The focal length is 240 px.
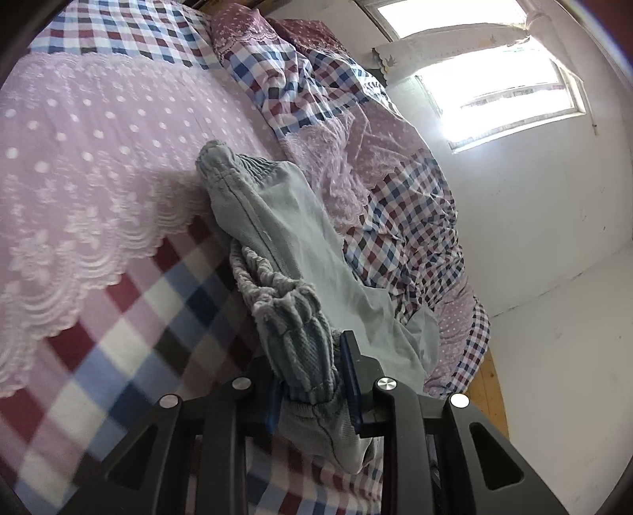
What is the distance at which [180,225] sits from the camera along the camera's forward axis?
0.552ft

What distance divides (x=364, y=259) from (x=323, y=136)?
0.883 ft

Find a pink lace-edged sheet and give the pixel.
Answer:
(87, 166)

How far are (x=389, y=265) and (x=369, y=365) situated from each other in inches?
20.18

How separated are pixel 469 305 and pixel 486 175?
2.178 feet

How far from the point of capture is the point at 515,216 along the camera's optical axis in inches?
37.73

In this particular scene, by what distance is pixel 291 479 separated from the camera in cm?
15.8

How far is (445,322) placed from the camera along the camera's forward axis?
854 millimetres

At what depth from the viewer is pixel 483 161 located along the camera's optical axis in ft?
2.910

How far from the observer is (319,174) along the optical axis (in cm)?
39.0

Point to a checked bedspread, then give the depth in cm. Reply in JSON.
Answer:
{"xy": [130, 332], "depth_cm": 10.7}

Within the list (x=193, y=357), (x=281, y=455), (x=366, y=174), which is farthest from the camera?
(x=366, y=174)

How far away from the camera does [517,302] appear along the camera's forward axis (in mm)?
1241

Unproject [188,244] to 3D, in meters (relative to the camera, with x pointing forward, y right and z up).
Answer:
(0.170, -0.095, 0.022)

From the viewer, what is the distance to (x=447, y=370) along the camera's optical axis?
764 millimetres

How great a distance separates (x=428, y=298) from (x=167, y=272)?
0.874 metres

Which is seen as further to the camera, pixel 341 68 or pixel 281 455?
pixel 341 68

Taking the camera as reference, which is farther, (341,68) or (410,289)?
(410,289)

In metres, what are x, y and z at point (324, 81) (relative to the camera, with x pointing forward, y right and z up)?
(0.479, 0.032, 0.494)
